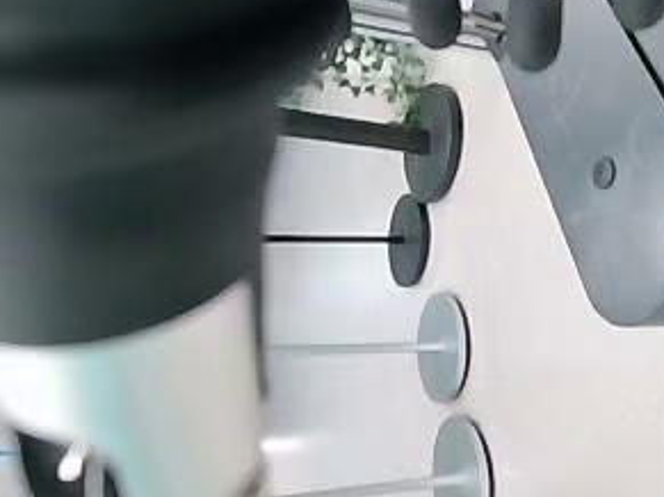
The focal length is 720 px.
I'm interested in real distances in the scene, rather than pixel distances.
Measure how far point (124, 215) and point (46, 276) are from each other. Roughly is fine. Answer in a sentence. The Euclidean distance from point (124, 215) to point (46, 276) measures 1 cm.
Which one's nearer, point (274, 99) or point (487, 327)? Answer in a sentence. Comparing how far point (274, 99) and point (487, 327) are from the camera, the nearer is point (274, 99).
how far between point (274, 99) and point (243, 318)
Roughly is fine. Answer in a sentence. The distance from point (274, 99) to point (243, 318) is 3 cm.
